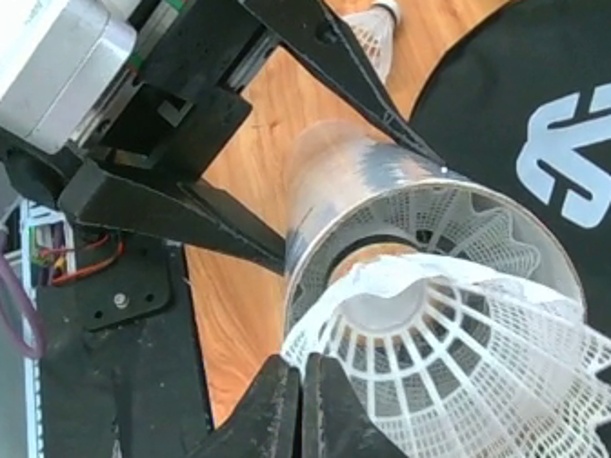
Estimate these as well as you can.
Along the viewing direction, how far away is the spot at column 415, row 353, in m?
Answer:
0.18 m.
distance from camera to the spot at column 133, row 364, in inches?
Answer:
21 in.
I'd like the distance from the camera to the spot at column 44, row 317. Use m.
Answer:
0.57 m.
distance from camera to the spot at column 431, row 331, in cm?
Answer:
18 cm.
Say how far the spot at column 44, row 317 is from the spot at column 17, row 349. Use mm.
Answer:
31 mm.
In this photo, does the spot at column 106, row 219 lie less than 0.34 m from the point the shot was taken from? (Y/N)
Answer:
Y.
